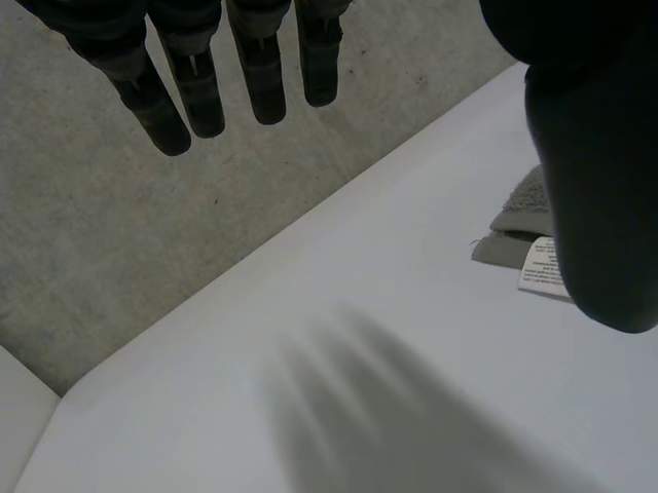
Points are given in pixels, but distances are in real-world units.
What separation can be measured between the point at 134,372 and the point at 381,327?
14.18 inches

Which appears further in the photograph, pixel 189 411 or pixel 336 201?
pixel 336 201

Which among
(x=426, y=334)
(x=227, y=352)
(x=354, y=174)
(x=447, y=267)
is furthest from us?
(x=354, y=174)

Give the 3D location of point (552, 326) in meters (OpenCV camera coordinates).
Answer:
(0.118, 0.041, 0.213)

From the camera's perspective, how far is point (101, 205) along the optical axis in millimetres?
573

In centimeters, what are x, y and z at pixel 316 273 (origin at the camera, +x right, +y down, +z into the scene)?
(-1.5, 2.6, 44.1)

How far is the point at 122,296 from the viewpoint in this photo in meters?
0.605

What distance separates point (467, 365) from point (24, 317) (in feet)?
2.010

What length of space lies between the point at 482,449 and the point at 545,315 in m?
0.085

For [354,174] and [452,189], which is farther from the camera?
[354,174]

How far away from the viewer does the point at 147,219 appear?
59.8 centimetres

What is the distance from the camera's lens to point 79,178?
557 millimetres

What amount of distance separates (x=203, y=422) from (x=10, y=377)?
0.384 metres

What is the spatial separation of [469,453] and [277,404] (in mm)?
147

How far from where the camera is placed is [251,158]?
0.636m

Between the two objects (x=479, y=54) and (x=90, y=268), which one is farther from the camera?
(x=479, y=54)

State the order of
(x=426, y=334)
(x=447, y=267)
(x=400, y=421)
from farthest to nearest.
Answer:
1. (x=447, y=267)
2. (x=426, y=334)
3. (x=400, y=421)

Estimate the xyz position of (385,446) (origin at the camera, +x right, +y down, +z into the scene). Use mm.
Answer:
(28, 101, 207)

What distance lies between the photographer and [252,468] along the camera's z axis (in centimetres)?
24.5

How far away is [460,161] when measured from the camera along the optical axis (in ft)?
1.595

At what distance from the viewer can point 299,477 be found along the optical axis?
0.220 m

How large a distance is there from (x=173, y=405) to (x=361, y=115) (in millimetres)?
530

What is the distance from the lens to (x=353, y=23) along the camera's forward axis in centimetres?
65.6
